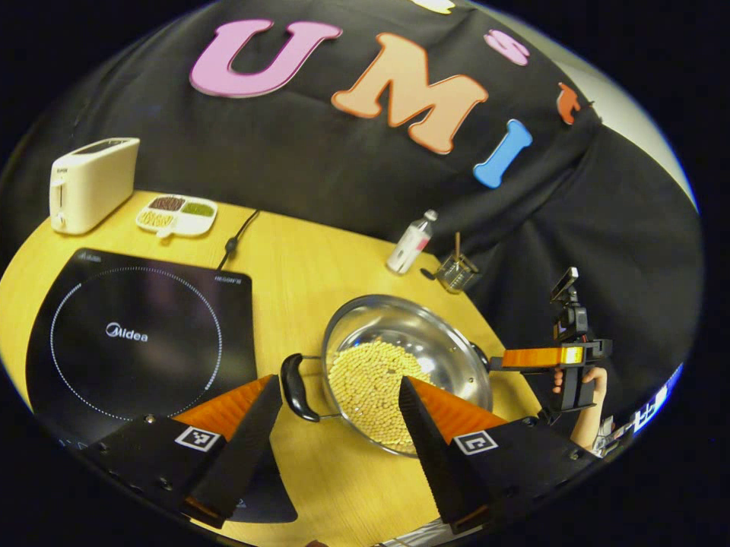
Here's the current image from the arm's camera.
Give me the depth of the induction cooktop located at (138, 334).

Around 14.3 cm.

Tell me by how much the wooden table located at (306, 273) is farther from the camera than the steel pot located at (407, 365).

9.6 cm.

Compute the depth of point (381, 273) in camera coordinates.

It's 55.5 cm away.

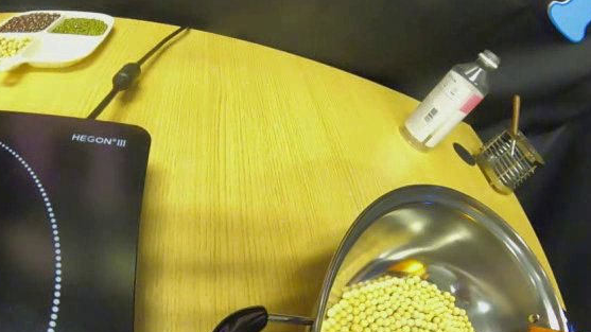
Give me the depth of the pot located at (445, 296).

Around 23.7 cm.

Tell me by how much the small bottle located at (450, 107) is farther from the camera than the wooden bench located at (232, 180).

13.6 cm.

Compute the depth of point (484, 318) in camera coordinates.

It's 23.0 cm away.

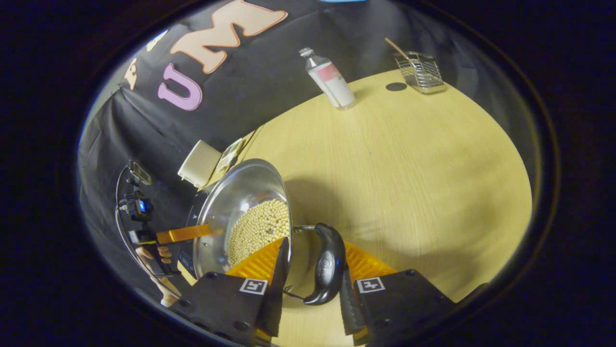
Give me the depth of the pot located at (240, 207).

Around 29.5 cm.

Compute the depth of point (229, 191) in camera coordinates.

It's 28.6 cm away.

